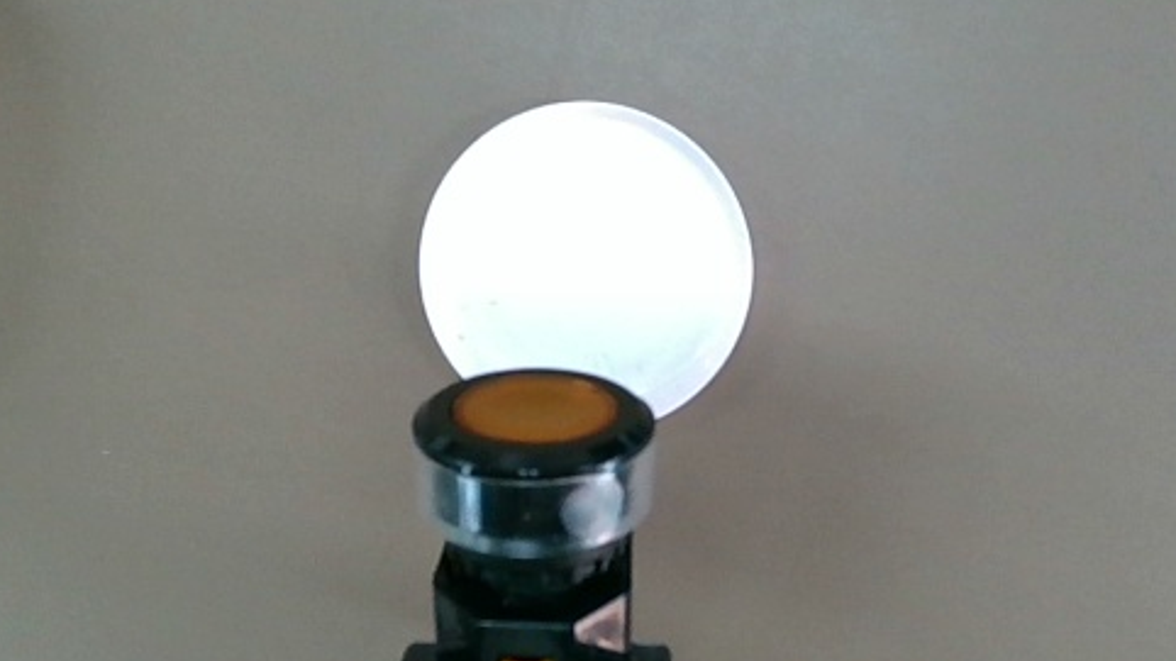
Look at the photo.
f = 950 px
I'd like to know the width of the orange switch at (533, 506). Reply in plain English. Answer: The orange switch at (533, 506) has a width of 3.2 centimetres.
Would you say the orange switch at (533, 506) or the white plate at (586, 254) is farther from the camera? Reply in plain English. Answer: Measured from the camera, the farther of the orange switch at (533, 506) and the white plate at (586, 254) is the white plate.
